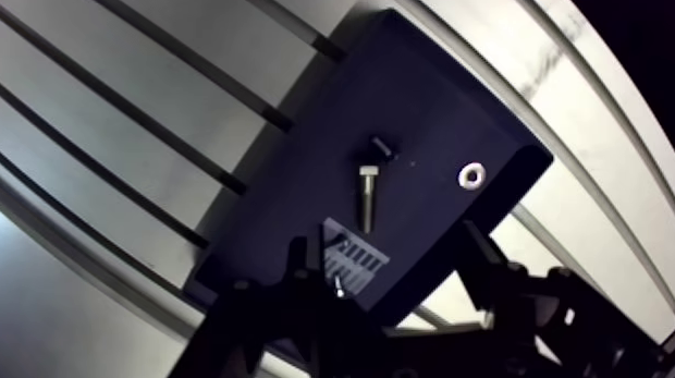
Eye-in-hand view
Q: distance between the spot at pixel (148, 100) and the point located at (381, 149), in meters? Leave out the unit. 0.142
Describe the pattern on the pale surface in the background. It is crossed by long dark stripes that look curved in places.
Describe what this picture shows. A black gripper reaches over a dark rectangular surface holding a few small metal parts and a label, with a pale, slatted surface beneath it.
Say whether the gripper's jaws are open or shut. open
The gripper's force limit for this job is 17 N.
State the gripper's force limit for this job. 17 N
